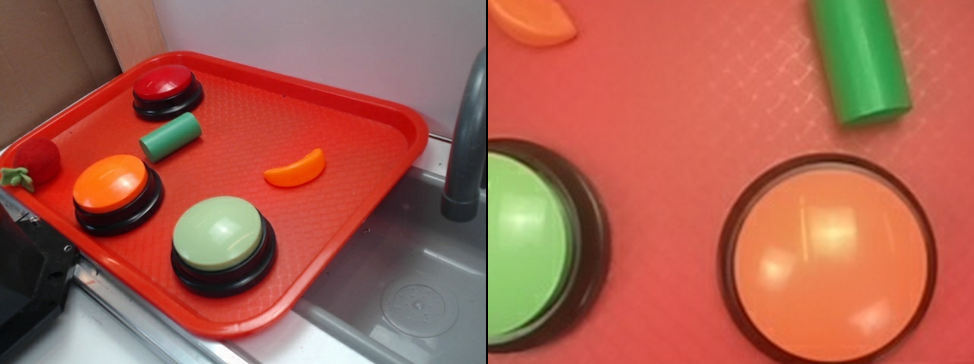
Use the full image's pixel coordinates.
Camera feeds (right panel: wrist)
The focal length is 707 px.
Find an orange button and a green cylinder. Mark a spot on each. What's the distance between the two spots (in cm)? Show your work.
Orange button: at (825, 256), depth ≈ 27.0 cm
Green cylinder: at (857, 41), depth ≈ 29.3 cm
Offset in the image plane ≈ 9.0 cm
Depth offset = 29.3 - 27.0 = 2.3 cm
Distance = √(offset in the image plane² + depth offset²) = √(9.0² + 2.3²) = 9.3 cm
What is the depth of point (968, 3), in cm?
31.7
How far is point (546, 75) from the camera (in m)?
0.32
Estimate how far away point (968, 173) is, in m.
0.31
